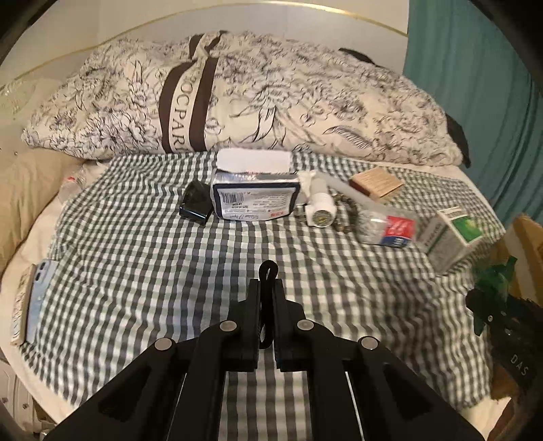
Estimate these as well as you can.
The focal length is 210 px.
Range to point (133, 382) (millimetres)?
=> 44 millimetres from the camera.
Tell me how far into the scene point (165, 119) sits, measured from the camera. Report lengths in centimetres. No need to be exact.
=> It's about 39 centimetres away.
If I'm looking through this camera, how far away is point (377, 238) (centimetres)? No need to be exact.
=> 26 centimetres or so.
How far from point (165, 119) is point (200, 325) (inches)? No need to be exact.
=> Looks like 17 inches.
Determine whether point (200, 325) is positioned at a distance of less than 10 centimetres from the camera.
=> no
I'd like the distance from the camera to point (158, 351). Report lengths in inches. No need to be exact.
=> Around 2 inches.
